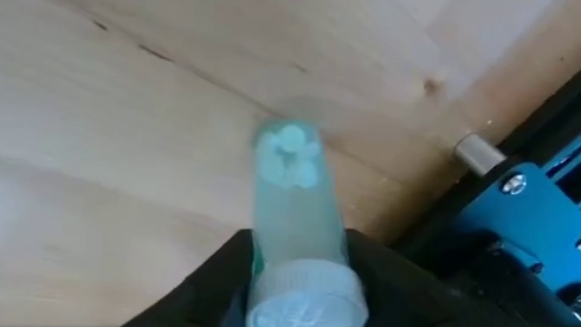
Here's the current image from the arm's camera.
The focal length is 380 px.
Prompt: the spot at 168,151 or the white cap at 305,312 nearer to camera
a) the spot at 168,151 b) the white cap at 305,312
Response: b)

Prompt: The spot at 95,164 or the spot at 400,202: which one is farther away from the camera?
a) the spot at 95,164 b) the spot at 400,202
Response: b)

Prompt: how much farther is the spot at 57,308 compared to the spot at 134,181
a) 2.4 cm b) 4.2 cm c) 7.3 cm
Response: a)

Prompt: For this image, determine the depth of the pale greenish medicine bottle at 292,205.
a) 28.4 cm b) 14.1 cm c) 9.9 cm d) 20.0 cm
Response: c)

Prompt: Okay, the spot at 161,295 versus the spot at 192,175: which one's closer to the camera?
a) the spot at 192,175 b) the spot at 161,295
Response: a)

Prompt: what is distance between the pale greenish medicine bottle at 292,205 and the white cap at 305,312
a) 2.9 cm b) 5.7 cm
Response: a)

